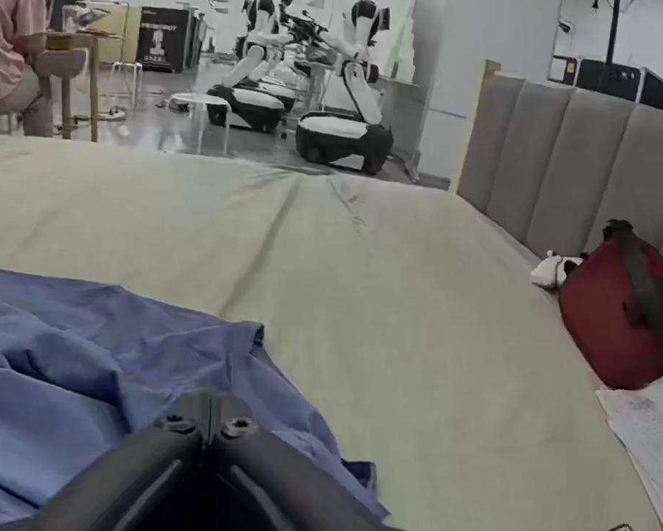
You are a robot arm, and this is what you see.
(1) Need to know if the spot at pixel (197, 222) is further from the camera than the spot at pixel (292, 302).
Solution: Yes
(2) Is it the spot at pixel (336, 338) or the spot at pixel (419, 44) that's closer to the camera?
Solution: The spot at pixel (336, 338)
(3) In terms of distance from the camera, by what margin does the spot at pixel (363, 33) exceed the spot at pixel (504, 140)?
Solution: ~162.1 cm
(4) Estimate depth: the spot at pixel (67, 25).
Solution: ~132.2 cm
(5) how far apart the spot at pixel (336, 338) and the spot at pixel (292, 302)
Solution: ~7.2 cm
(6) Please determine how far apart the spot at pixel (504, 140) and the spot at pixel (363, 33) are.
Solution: ~206.5 cm
